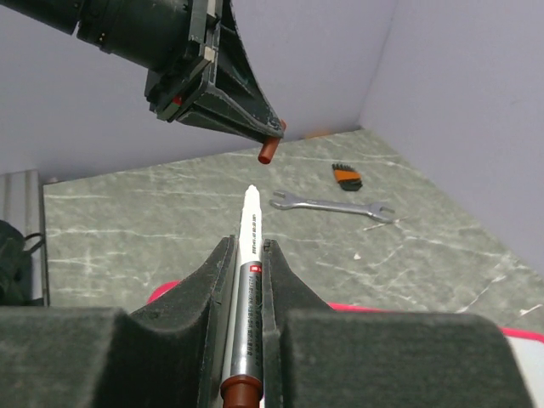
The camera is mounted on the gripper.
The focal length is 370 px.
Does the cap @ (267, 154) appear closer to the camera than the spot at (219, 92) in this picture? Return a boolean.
false
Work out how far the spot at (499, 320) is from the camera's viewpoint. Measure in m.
0.534
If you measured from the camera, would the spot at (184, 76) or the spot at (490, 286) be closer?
spot at (184, 76)
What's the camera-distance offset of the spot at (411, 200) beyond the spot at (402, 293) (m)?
0.166
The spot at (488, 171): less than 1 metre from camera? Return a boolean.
true
